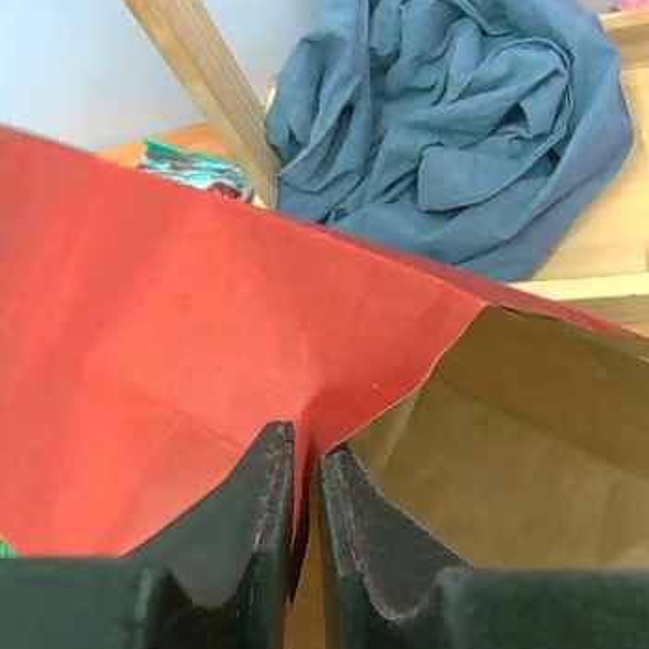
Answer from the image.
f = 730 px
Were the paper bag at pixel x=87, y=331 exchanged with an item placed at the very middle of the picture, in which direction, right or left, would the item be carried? Left
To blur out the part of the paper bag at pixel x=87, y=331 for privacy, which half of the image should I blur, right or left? Left
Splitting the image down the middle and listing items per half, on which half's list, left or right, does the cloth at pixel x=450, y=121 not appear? Left
